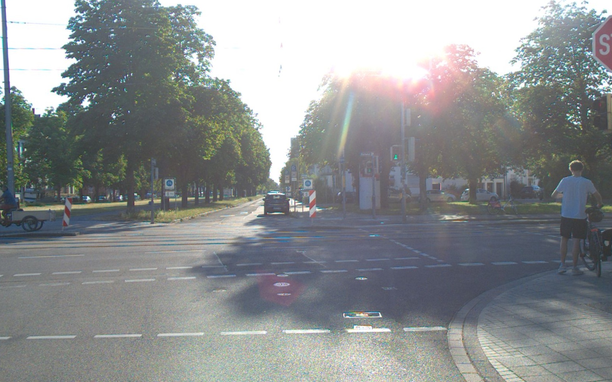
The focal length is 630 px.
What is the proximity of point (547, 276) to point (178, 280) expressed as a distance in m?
6.33

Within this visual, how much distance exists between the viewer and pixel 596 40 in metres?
10.4

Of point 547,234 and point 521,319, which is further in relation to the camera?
point 547,234

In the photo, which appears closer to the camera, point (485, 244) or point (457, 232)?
point (485, 244)

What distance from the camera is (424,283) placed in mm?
10420

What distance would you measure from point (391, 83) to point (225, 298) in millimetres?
27618

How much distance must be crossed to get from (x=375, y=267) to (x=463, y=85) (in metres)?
23.1

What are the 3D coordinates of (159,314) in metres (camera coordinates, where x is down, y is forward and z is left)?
(1.53, 8.21, 1.90)

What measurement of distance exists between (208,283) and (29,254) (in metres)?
7.04

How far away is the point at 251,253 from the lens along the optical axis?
1493 centimetres

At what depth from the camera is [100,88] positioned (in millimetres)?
37690

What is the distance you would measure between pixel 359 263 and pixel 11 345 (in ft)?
25.4

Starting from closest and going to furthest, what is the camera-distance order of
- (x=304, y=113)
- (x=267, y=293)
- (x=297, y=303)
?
(x=297, y=303) < (x=267, y=293) < (x=304, y=113)

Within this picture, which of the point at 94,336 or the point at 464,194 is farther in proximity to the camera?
the point at 464,194

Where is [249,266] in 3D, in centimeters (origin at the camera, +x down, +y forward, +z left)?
(143, 1267, 112)

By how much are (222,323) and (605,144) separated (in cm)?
3083

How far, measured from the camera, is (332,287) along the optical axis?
9.94 metres

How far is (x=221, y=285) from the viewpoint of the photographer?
10.4 meters

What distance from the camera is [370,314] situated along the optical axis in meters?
8.26

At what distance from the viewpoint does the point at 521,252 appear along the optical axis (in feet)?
46.7

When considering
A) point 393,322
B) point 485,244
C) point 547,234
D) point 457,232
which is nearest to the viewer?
point 393,322

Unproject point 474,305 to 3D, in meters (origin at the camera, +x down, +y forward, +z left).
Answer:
(1.50, 8.66, -2.32)

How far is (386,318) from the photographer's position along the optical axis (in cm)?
775
